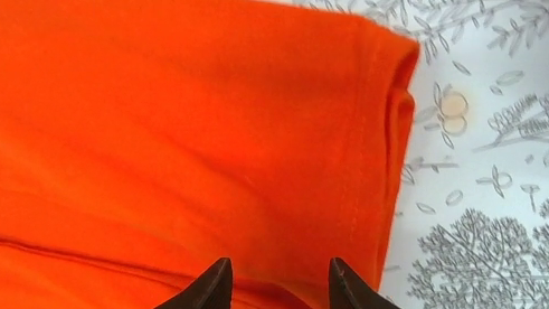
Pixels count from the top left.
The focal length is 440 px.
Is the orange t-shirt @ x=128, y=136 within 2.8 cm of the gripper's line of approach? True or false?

false

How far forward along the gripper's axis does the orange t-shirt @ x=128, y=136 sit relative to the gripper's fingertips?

Something like 6.5 cm.

